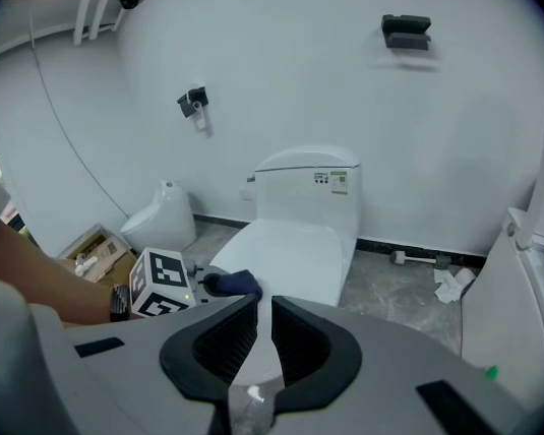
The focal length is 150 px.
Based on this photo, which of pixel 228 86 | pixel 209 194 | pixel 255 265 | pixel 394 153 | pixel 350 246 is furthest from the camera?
pixel 209 194

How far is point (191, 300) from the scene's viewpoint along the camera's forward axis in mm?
167

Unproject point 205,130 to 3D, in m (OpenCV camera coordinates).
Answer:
(-0.445, -0.595, 0.914)

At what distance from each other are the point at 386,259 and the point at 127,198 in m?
2.230

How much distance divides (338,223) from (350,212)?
0.055 m

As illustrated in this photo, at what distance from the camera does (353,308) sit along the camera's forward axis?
2.028ft

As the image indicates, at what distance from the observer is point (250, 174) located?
0.970 meters

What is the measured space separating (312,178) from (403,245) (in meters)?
0.715

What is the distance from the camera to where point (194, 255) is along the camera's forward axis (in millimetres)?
1188

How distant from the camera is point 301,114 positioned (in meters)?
0.632

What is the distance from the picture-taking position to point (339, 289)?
0.288 metres

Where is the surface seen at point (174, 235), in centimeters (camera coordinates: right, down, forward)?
(-80.6, 14.6, 113.3)

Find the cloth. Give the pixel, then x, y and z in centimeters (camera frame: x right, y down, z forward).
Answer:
(233, 284), at (-6.8, 11.9, 25.5)

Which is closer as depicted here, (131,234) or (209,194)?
(131,234)

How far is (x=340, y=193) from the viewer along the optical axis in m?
0.454

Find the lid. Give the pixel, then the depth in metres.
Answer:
(289,254), 0.392 metres

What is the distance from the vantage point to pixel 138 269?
0.520 ft

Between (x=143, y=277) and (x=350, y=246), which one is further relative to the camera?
(x=350, y=246)

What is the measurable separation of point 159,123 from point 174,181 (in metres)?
0.594
